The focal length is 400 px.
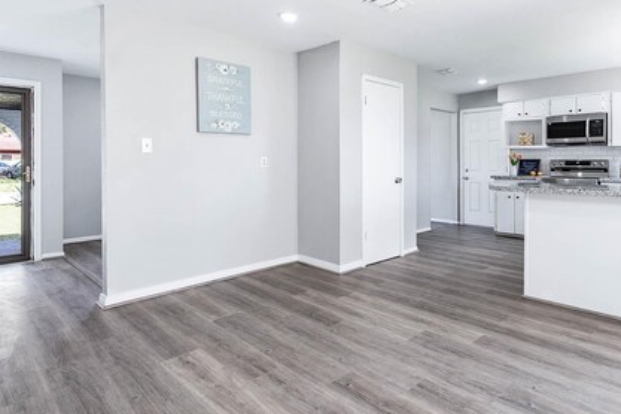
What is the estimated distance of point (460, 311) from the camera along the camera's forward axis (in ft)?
10.3

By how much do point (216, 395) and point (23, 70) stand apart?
16.2 ft

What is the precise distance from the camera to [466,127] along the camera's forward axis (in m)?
7.08

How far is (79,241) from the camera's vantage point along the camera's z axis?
666 centimetres

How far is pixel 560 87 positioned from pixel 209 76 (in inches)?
195

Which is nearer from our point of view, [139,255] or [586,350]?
[586,350]

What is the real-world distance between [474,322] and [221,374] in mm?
1765

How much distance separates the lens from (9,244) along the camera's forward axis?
6116mm

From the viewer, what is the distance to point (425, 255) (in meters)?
5.01

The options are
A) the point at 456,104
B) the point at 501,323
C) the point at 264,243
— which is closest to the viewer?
the point at 501,323

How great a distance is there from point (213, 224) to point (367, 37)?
248 centimetres

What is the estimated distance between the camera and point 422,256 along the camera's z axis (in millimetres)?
4933

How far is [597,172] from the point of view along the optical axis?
5232 millimetres

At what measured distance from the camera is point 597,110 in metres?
4.99

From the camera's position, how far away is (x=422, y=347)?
8.55ft

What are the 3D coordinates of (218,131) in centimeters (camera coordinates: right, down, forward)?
(-89, -77, 414)

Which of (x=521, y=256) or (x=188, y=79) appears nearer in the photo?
(x=188, y=79)

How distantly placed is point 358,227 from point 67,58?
4.19 metres

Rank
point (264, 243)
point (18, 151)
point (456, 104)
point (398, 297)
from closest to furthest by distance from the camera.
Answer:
point (398, 297), point (264, 243), point (18, 151), point (456, 104)

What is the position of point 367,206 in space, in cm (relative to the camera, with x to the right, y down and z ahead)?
(68, -2, 456)

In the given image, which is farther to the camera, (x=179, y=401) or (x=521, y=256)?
(x=521, y=256)

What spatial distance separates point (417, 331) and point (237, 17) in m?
3.03

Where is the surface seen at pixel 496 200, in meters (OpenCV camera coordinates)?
(3.01, -0.11, 6.08)
